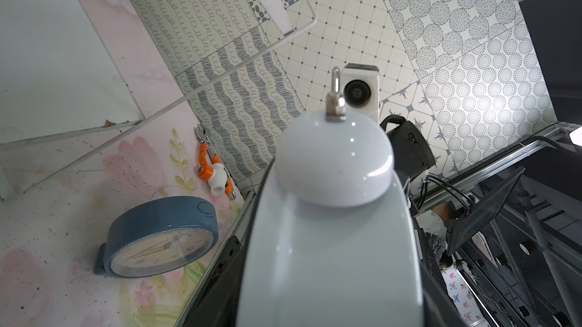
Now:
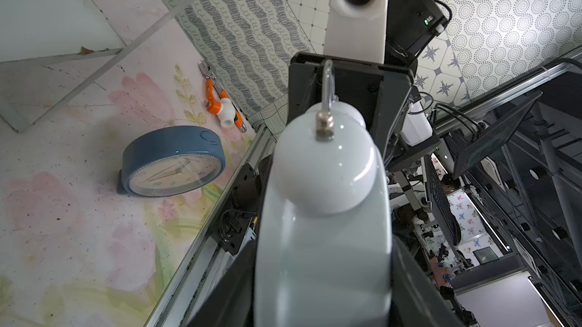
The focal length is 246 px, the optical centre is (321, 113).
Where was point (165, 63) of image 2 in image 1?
[163, 127]
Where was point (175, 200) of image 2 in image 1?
[154, 281]
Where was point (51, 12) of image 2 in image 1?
[85, 88]
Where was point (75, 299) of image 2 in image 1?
out of view
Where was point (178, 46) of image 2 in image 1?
[177, 110]
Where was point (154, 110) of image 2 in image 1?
[146, 175]
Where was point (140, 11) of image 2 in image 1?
[146, 76]
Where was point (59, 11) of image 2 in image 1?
[92, 86]
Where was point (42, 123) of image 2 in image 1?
[29, 190]
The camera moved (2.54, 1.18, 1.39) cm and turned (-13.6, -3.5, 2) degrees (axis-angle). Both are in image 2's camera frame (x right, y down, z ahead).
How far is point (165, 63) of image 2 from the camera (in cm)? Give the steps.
Match in image 1: (163, 127)
Lens distortion: small
With the camera's turn undone = (163, 127) rotated by (13.6, 3.5, -2) degrees = (181, 74)
Disparity in x = 181 − 165 = 16 px
Pixels from centre = 181 − 321 = -140 px
Depth = (focal length × move right − pixels from centre × move ahead) ÷ disparity = (246 × 2.54 − (-140) × 1.39) ÷ 16 = (624.84 − (-194.6)) ÷ 16 = 819.44 ÷ 16 = 51.2 cm
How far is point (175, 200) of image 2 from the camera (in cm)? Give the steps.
Match in image 1: (154, 281)
Lens distortion: small, but non-square pixels can throw off triangulation
Depth ≈ 39.5 cm
